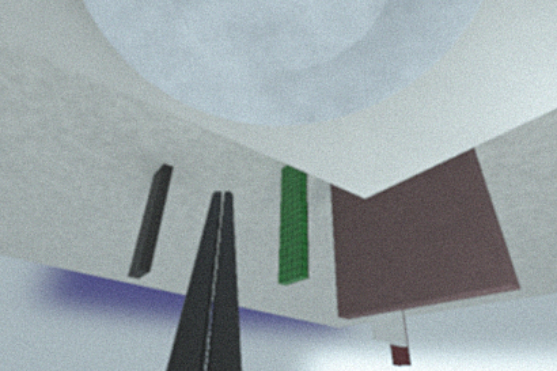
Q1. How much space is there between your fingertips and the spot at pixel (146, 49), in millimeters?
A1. 207 mm.

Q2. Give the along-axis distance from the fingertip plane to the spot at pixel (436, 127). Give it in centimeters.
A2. 21.9 cm.

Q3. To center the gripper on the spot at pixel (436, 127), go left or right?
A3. Right.

